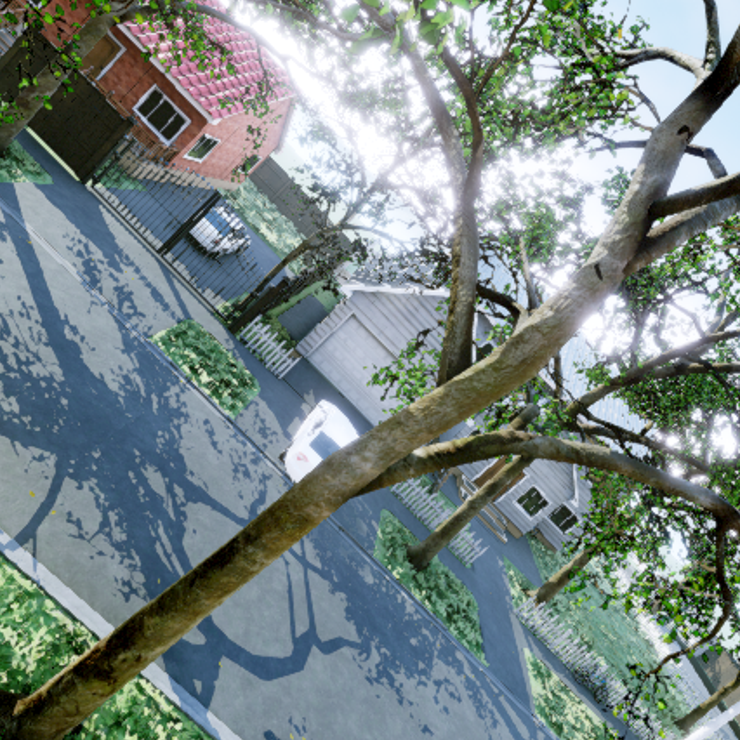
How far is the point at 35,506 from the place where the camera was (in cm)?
894

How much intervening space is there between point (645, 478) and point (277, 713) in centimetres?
748

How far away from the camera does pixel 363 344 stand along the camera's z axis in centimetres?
2049

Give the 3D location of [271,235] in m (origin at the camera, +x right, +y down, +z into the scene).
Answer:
(-5.61, -7.91, 32.14)

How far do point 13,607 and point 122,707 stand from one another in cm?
192

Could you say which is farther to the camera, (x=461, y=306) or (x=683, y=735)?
(x=683, y=735)

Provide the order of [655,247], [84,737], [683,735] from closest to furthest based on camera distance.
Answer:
1. [655,247]
2. [84,737]
3. [683,735]

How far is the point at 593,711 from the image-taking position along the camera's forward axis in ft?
65.6

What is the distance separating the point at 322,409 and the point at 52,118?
40.3 ft

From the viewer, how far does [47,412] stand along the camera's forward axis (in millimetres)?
10379

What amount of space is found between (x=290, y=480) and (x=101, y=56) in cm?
1892

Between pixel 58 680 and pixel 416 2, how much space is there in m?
7.52

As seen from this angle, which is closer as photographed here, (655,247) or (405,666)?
(655,247)

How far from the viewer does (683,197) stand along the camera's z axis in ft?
15.0

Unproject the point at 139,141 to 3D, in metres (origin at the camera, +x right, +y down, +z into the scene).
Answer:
(-8.59, -8.64, 20.83)

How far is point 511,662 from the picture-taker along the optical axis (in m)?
17.8

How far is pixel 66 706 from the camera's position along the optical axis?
635 cm

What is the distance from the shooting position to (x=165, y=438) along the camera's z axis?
12.4 meters

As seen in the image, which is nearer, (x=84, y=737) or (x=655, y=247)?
(x=655, y=247)

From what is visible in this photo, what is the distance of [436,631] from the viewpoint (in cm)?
1575

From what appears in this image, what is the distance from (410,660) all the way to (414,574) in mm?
3256

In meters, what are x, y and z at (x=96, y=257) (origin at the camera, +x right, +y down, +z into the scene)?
(-7.37, -3.10, 15.40)

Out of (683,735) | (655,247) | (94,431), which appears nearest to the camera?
(655,247)
